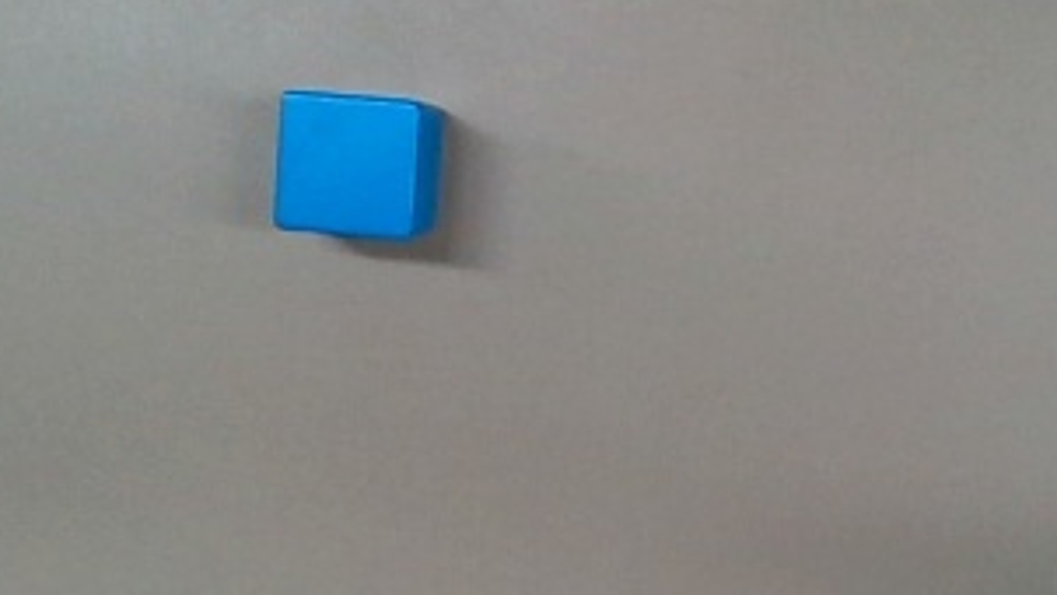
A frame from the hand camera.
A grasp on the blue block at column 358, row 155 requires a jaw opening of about 0.06 meters.
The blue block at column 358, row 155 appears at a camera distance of 0.47 meters.
